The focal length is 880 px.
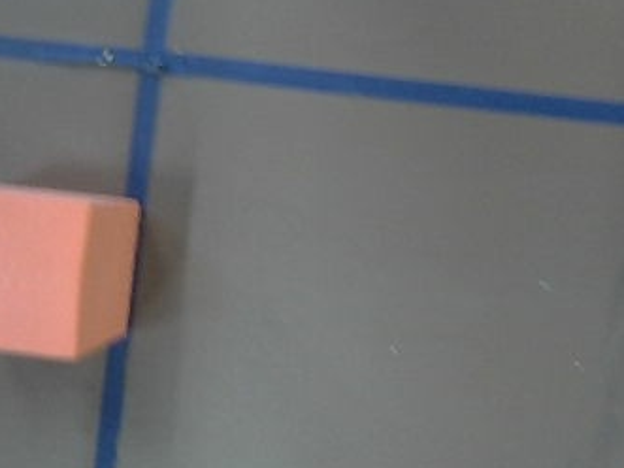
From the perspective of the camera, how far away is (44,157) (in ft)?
1.306

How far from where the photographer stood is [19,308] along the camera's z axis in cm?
33.8

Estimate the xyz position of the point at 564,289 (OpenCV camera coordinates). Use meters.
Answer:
(0.111, 0.024, 0.378)

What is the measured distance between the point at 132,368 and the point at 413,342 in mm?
127

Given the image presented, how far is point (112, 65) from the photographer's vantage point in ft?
1.288

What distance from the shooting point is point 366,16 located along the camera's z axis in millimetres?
380

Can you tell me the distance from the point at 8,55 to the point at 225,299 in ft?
0.469

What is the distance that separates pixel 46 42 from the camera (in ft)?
1.293

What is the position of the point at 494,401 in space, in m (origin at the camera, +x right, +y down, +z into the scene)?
(0.081, 0.074, 0.384)

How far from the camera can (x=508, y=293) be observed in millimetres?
381

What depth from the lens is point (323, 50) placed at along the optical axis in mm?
383

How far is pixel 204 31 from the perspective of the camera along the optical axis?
0.388 m

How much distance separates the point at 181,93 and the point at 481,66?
13.1cm

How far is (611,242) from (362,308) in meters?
0.113

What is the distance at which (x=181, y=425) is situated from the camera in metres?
0.398

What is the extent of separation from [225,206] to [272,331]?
0.194ft

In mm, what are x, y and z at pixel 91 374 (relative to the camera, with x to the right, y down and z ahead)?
(-99, 63, 401)

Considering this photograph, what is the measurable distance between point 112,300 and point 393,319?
0.120 meters
